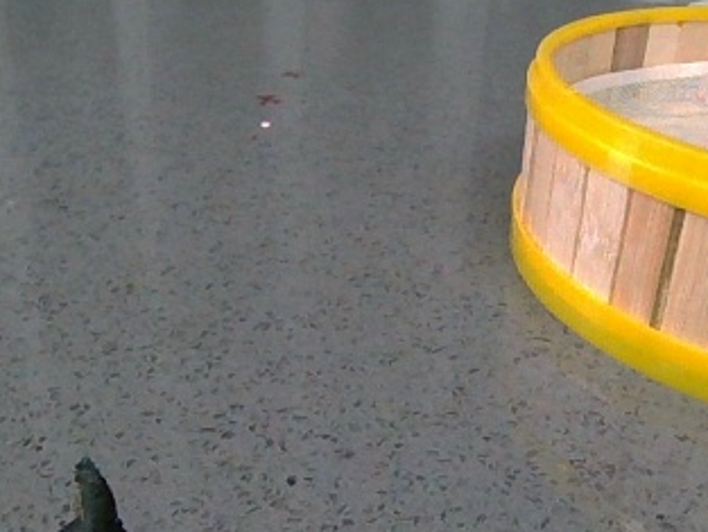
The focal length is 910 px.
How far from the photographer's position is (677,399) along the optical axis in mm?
241

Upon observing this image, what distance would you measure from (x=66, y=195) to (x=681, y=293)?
238 mm

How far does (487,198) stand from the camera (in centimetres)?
36.8

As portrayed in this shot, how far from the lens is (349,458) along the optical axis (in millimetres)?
219

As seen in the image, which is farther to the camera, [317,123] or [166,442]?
[317,123]

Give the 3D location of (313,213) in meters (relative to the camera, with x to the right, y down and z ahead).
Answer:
(-0.015, -0.019, 0.351)

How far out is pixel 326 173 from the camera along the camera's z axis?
0.391 m

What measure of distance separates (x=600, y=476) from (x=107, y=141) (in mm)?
288

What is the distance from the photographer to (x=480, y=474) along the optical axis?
21.3cm

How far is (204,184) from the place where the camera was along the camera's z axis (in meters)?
0.377

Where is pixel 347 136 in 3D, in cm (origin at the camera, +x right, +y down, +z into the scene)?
(-0.3, -6.0, 43.4)

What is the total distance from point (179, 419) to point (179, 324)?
0.161ft

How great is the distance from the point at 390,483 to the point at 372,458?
10 millimetres

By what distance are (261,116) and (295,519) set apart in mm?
292

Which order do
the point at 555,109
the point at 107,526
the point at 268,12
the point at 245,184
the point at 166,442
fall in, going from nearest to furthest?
the point at 107,526 < the point at 166,442 < the point at 555,109 < the point at 245,184 < the point at 268,12

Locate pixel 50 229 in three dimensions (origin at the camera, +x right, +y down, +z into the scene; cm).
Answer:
(-10.8, -1.2, 33.4)

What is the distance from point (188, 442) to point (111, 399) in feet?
0.095

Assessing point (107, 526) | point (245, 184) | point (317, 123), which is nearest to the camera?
point (107, 526)

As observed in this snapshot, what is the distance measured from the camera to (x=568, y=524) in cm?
19.8

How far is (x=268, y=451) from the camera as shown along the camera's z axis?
0.723ft

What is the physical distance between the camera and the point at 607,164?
0.243 m

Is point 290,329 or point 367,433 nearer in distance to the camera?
point 367,433

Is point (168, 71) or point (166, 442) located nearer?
point (166, 442)
